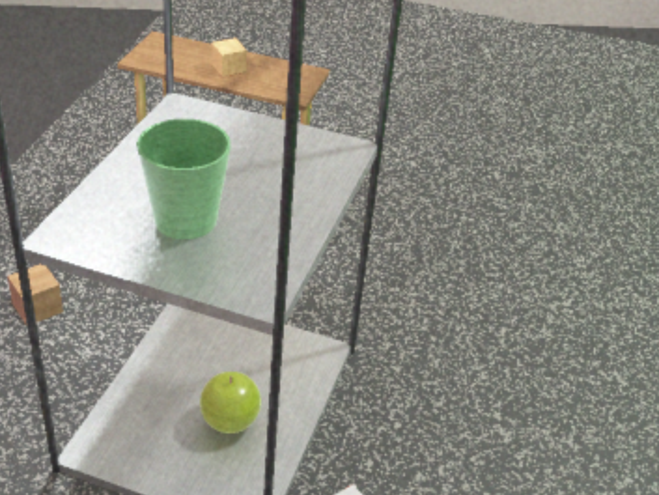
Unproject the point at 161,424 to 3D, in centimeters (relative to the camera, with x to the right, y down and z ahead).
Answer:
(-19.1, 20.2, 103.9)

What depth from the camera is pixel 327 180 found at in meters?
0.908

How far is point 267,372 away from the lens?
3.653 feet

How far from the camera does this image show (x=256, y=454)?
1.019 meters

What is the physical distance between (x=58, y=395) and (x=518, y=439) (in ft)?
1.783

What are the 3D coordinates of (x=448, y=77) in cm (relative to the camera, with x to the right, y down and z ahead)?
(22.9, -32.6, 174.8)

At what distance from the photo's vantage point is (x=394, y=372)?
114.9cm

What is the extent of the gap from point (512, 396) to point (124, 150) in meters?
0.560

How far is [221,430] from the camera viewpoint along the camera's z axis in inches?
39.96

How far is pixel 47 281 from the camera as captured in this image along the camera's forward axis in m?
1.153

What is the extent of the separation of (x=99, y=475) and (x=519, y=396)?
50.8 centimetres

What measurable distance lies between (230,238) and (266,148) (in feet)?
0.498

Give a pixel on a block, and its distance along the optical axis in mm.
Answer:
[42, 294], 1141 mm

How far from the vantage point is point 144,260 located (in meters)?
0.794

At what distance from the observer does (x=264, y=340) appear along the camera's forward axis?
115.4 centimetres
